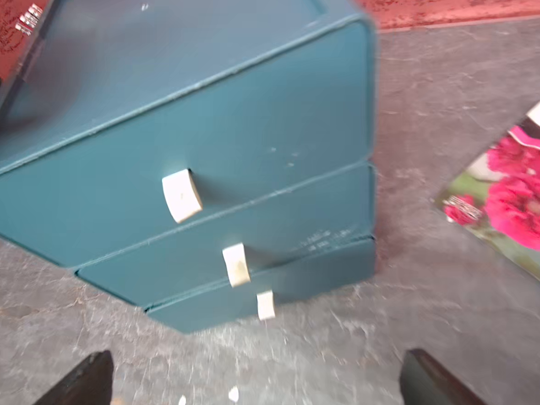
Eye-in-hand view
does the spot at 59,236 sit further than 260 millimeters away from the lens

No

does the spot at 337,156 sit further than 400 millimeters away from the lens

No

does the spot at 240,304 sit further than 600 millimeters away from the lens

No

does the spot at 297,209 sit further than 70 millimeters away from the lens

Yes

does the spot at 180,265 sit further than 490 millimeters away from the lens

No

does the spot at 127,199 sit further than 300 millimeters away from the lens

No

